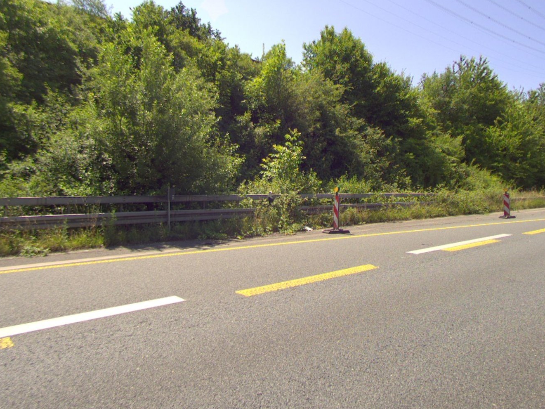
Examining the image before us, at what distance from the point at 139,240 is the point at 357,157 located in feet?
49.8

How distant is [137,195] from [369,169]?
588 inches

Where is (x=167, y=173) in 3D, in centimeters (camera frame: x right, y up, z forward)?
(-353, 99, 1363)

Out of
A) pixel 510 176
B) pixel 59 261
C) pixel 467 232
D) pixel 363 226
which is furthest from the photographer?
pixel 510 176

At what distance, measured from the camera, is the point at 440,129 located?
34984 mm

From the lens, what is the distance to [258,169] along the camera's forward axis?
1798 centimetres

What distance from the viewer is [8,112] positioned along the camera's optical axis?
39.9ft

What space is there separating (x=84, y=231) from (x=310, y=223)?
297 inches

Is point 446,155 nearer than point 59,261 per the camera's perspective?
No

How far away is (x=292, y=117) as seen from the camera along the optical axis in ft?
66.4

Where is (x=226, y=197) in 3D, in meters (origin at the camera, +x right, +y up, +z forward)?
(-1.47, 0.23, 13.10)

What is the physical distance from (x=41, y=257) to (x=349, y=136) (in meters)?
19.1

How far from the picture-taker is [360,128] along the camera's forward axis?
27248mm

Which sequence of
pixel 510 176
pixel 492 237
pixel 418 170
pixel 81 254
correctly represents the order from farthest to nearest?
pixel 510 176, pixel 418 170, pixel 492 237, pixel 81 254

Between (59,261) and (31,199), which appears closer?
(59,261)

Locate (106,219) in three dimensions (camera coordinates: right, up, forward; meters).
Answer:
(-4.21, -0.37, 10.30)

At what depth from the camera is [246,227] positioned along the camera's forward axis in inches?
507

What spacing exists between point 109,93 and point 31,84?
4.79 metres

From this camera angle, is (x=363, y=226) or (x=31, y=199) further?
(x=363, y=226)

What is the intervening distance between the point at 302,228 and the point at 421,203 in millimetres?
9618

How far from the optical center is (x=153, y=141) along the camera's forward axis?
11.2m

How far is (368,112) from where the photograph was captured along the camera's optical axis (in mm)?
27872

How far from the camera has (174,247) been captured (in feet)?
32.0
